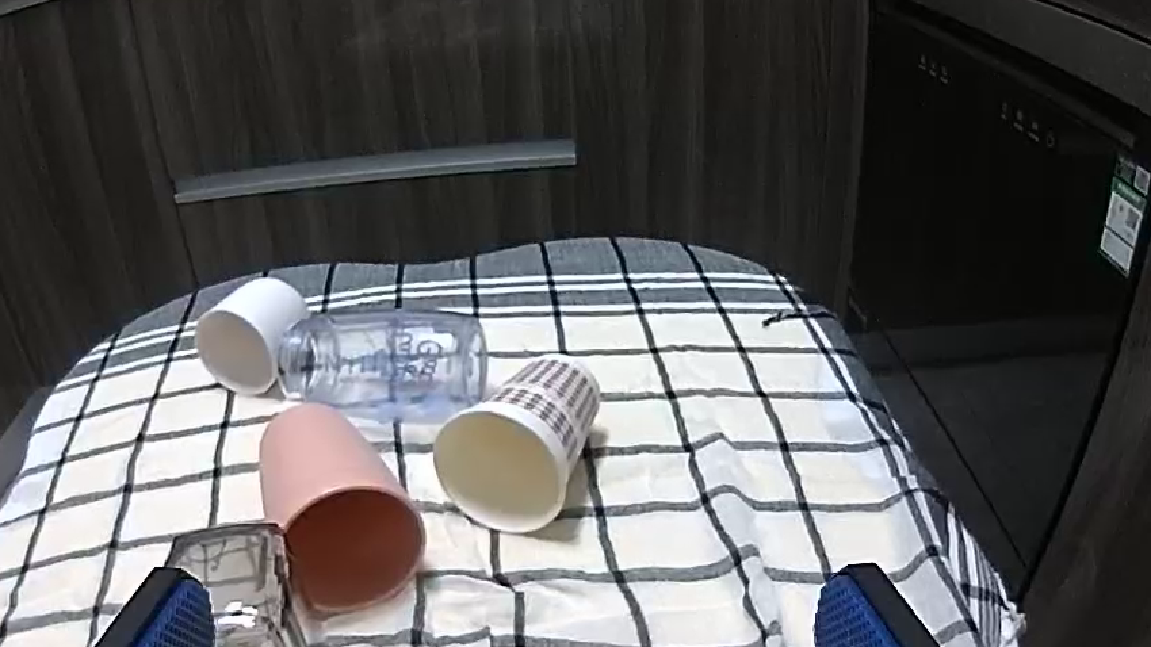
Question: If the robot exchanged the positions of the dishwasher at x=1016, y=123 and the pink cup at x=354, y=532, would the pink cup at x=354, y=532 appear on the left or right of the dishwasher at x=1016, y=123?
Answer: right

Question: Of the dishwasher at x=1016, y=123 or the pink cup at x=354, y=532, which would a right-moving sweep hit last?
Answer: the dishwasher

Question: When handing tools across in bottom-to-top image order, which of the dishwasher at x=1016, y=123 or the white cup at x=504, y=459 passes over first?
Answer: the white cup

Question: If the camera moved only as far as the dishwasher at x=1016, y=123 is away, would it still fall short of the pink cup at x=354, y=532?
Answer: no

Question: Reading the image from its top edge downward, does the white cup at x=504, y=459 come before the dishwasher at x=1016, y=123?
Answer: no

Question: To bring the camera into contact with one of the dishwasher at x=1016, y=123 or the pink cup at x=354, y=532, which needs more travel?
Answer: the dishwasher

